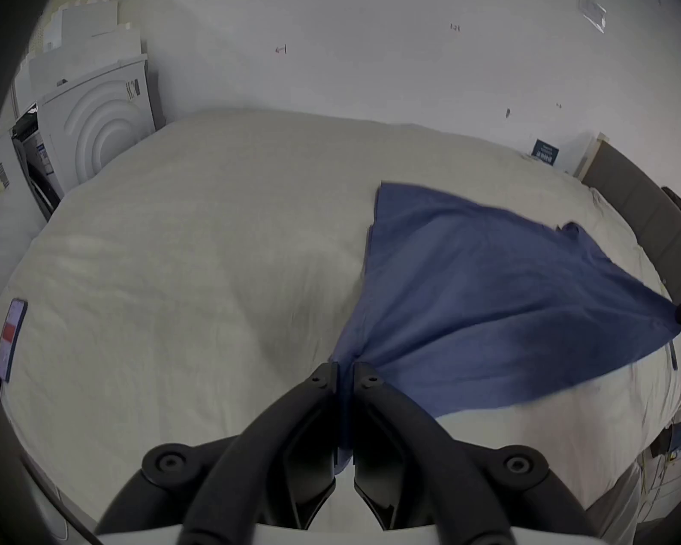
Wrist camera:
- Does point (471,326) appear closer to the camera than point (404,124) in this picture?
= Yes
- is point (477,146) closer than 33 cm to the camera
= No
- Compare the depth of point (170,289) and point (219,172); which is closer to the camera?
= point (170,289)
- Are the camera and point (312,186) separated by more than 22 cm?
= Yes
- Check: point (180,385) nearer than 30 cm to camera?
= Yes
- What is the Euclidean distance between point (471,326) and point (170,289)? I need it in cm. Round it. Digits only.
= 38
